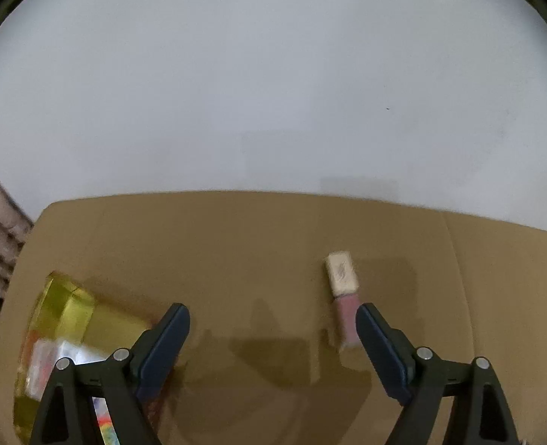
Is the point at x=357, y=349 nearer the camera than the point at x=184, y=227 is?
yes

Need to know if the point at x=262, y=121 is further from the camera than the point at x=175, y=229.
no

depth of the point at x=352, y=284
(Unit: inches) Tell me briefly.
About 6.9 inches from the camera.

Please tell me the depth of the point at x=424, y=174 as seen from the camera. (Unit: inches) Answer in a sentence.
The camera is 8.8 inches from the point at x=424, y=174.

Straight-line distance, the point at x=424, y=174 to the point at x=184, y=227 (inches)? Tell me briefly.
roughly 11.3 inches

Quick one: depth of the point at x=254, y=248 (inches)? Tell me briefly.
9.4 inches from the camera.

Calculate the distance from the point at x=357, y=349 to the point at x=262, y=121. (Unit: inches) Answer in a sentence.
That's roughly 8.8 inches.

How much distance lies between the point at x=352, y=284 and the point at x=175, y=229, point to point (inches)? Answer in a sentence.
It comes to 8.0 inches.

